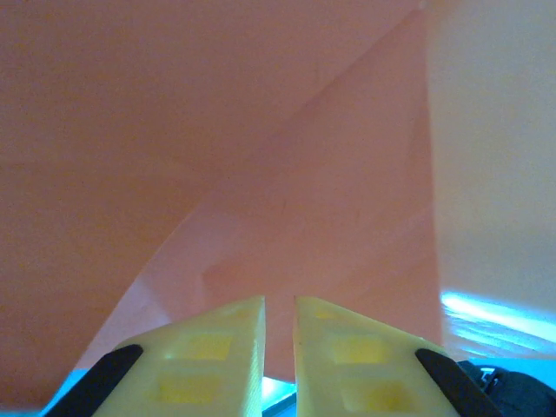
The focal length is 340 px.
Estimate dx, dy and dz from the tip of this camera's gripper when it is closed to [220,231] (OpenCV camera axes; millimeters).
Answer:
(-21, -21, 26)

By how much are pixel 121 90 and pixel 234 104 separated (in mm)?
33

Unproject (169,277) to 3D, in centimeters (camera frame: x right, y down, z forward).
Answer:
(-3.7, 2.4, 11.8)

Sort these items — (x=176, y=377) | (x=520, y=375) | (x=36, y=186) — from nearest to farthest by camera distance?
(x=176, y=377) → (x=36, y=186) → (x=520, y=375)

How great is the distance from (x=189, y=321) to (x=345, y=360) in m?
0.034

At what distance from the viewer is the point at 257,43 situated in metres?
0.099

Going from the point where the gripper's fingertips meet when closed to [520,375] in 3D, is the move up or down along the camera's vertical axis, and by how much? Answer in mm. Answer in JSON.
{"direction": "down", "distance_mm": 157}

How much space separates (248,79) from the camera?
4.05 inches

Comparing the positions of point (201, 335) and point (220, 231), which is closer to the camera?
point (201, 335)

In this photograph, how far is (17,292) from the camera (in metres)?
0.088

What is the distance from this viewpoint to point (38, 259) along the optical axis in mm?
87

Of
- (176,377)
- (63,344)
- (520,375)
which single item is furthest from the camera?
(520,375)

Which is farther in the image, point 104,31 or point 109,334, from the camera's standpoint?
point 109,334

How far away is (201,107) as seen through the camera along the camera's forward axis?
9.8 centimetres

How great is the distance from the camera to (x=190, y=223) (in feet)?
0.371

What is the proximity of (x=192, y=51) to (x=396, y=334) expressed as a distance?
3.34 inches

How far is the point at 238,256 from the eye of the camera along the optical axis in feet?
0.432

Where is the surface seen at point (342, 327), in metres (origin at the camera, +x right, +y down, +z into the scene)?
(0.014, 0.026, 0.072)

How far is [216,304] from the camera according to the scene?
13.7 centimetres

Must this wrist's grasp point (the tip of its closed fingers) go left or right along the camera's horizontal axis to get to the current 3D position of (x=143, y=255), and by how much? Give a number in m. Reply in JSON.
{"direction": "left", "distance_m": 0.043}

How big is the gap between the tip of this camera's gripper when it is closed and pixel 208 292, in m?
0.046

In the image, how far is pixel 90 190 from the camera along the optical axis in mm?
89

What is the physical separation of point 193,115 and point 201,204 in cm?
3.0

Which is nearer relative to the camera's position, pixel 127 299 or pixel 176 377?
pixel 176 377

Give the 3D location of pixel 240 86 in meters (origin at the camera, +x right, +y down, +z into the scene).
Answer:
(-0.011, -0.036, 0.102)

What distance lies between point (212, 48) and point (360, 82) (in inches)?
2.12

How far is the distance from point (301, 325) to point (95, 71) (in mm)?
75
